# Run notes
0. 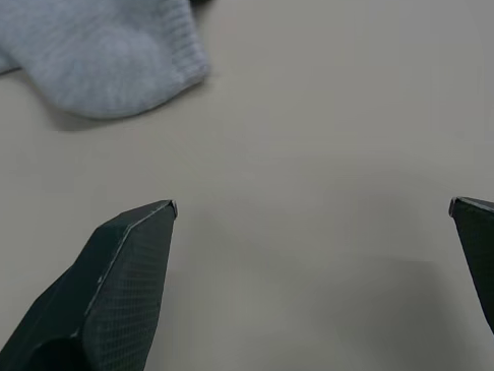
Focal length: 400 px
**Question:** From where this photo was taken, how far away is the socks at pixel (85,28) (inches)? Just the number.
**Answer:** 7.0

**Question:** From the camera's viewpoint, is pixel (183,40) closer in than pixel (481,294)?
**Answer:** No

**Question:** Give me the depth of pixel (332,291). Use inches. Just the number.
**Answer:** 4.1

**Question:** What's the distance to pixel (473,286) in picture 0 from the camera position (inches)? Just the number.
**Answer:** 3.5

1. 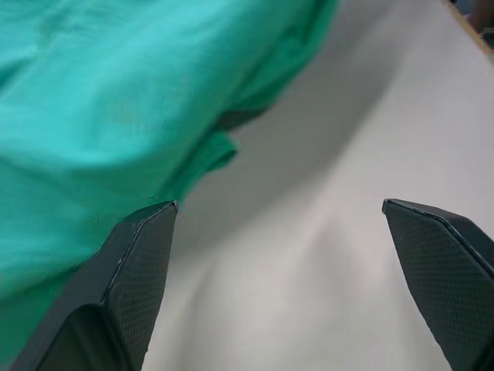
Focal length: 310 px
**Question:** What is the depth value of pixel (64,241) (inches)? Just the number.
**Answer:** 3.8

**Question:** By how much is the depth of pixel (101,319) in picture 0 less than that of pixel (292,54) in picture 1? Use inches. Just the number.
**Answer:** 3.8

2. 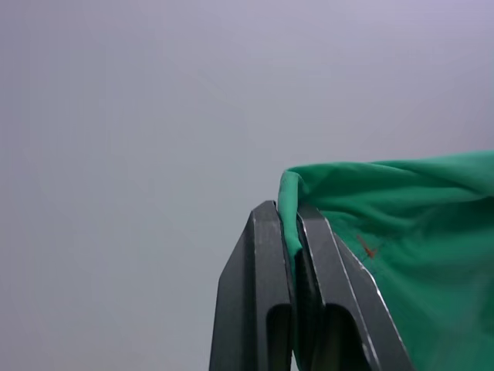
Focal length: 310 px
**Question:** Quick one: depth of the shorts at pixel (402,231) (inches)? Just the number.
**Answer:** 4.3

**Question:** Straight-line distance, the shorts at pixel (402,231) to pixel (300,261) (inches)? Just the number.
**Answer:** 2.3

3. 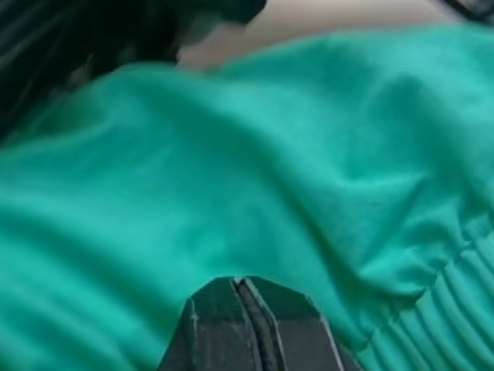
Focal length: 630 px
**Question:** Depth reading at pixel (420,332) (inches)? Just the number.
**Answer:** 3.6

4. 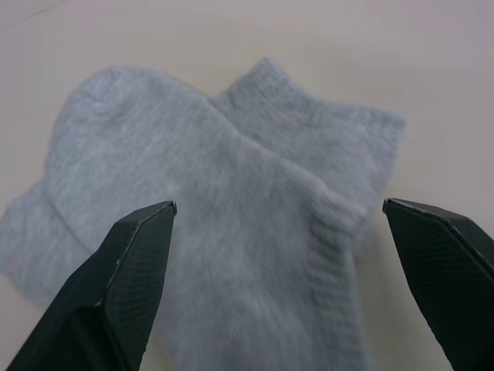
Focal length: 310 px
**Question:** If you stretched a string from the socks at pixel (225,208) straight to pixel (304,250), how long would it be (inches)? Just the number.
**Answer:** 1.4

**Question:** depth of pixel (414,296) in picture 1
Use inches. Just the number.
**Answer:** 3.3

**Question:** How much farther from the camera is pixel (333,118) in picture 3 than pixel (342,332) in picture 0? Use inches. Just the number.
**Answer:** 0.9

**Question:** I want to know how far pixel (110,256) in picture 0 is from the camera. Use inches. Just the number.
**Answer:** 2.6

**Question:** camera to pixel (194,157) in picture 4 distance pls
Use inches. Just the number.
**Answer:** 5.1

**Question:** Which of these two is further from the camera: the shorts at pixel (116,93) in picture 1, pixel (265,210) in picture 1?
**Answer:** pixel (265,210) in picture 1

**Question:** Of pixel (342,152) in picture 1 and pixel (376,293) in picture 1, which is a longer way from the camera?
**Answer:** pixel (342,152) in picture 1

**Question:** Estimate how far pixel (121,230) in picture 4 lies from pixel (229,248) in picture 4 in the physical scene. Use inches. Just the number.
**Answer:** 1.7

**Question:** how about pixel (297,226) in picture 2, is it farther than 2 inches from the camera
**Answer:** Yes

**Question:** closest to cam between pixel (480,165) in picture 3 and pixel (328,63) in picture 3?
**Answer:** pixel (480,165) in picture 3

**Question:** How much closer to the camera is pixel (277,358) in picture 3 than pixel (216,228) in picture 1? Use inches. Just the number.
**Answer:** 3.1

